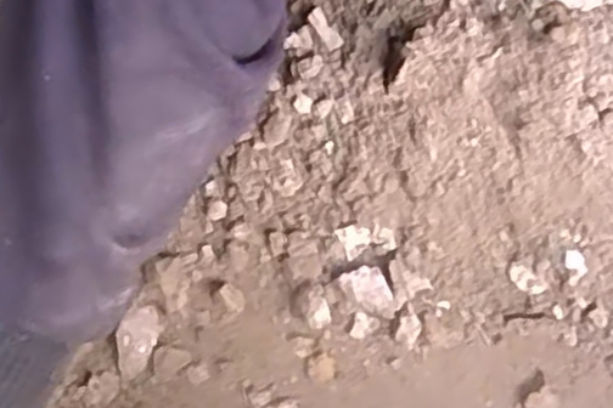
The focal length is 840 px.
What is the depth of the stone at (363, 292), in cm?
47.7
